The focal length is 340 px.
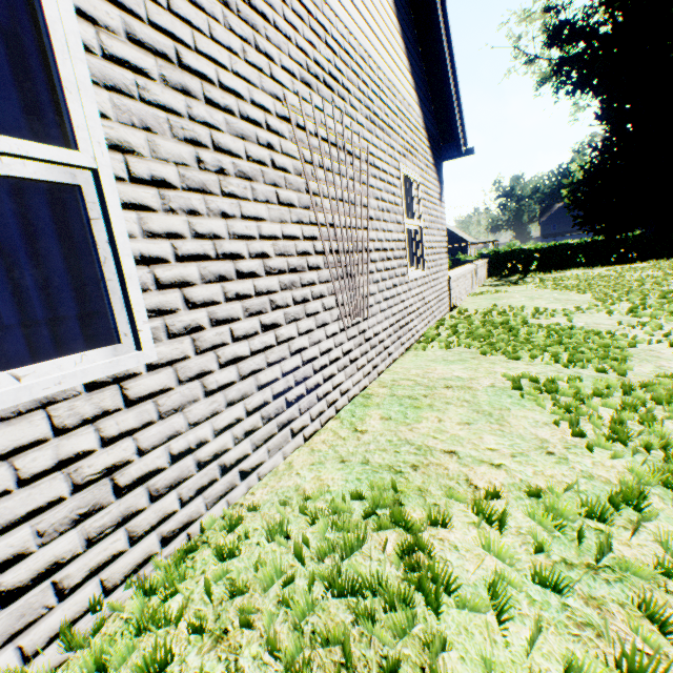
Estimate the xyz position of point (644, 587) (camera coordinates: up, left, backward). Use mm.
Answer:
(-824, -1010, -1105)

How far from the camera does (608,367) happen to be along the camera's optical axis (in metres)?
3.40

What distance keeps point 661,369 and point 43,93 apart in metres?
5.03

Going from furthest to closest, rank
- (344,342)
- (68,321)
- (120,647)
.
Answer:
(344,342) > (68,321) > (120,647)

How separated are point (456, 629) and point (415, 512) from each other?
54 cm

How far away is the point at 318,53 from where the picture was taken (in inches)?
110

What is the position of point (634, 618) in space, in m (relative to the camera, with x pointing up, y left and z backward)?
(-0.85, -0.90, -1.02)

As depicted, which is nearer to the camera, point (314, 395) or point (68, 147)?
point (314, 395)

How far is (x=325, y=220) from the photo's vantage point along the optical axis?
2822 millimetres

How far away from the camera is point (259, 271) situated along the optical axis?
214cm

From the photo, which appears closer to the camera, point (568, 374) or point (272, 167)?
point (272, 167)

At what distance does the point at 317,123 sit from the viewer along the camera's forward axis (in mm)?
2713

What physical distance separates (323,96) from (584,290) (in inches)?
335

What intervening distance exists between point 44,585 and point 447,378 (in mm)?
3192

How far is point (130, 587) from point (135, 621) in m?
0.20

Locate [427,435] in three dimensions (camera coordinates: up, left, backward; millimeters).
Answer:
(-688, -630, -2330)

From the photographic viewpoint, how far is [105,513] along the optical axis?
134cm

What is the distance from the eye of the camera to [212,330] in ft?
5.96

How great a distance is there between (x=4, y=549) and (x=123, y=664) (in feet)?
1.73

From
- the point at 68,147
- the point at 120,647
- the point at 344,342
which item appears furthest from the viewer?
the point at 68,147

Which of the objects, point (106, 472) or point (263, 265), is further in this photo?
point (263, 265)

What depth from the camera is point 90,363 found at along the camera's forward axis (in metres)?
1.34

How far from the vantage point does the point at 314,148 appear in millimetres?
2734
